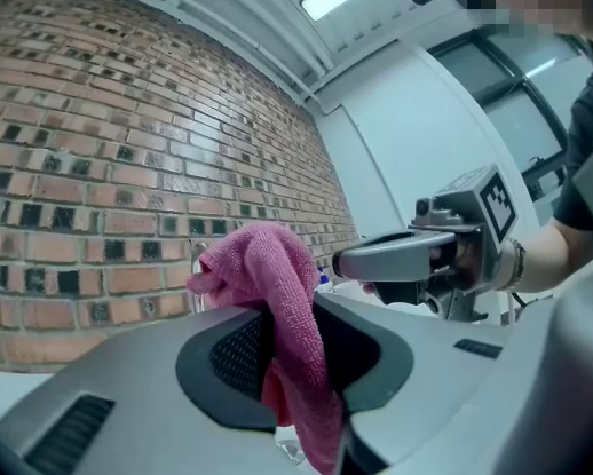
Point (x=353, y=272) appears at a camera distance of 13.5 centimetres.
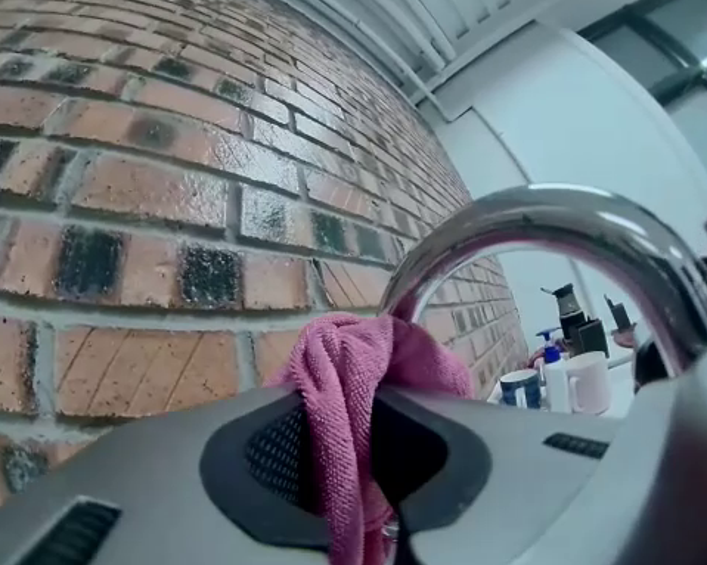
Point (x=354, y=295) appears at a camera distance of 23.2 centimetres.
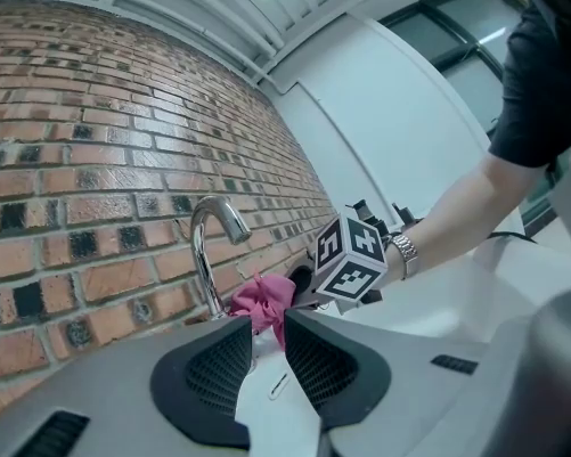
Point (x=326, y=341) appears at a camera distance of 6.5 centimetres.
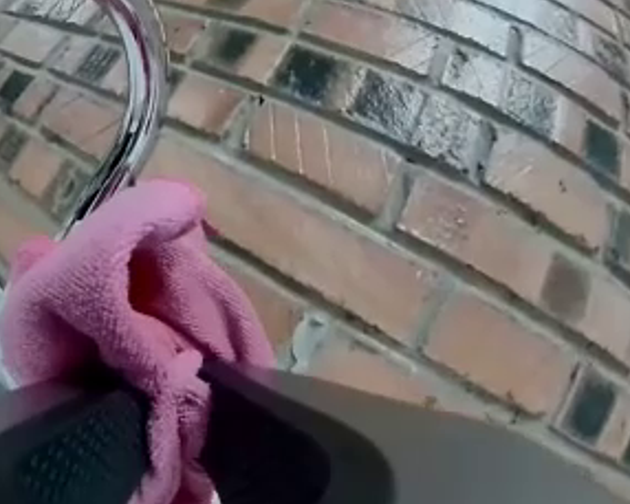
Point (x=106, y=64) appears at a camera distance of 24.2 centimetres.
